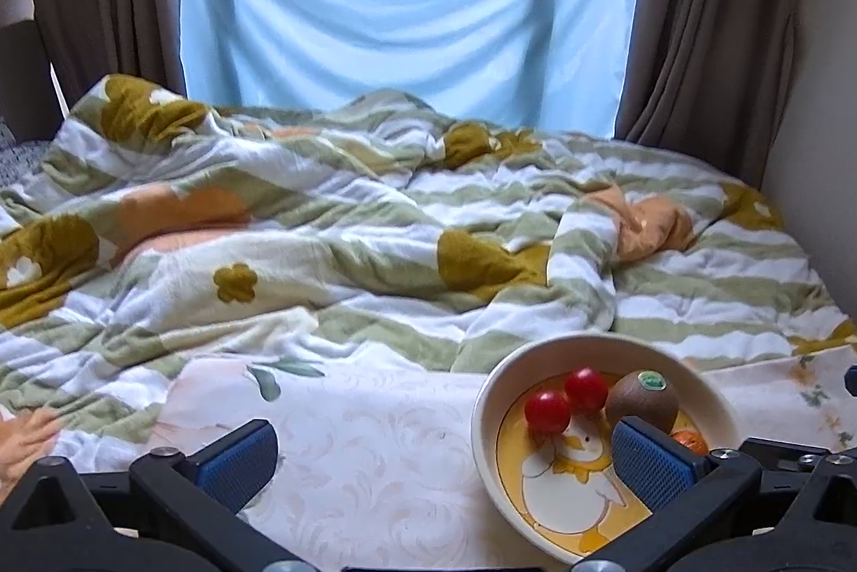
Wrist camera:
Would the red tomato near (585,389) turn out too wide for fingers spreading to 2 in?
no
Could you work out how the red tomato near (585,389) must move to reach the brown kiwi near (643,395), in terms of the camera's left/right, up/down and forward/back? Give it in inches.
right: 1.3 in, down: 0.0 in, back: 1.1 in
